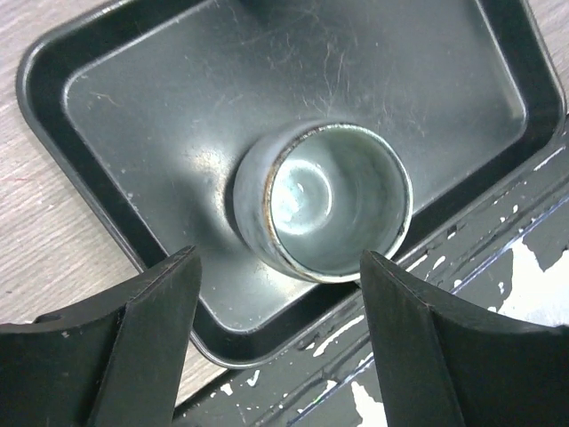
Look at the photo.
The left/right gap between the gripper fingers and the black tray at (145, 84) measures 89 mm left.
Lining my fingers up with the grey cup takes a sideways move of 29 mm right.
The forward offset of the black tray from the gripper's fingertips along the gripper's axis is 126 mm.
Along the gripper's pointing direction, the grey cup lies ahead of the fingertips by 89 mm.
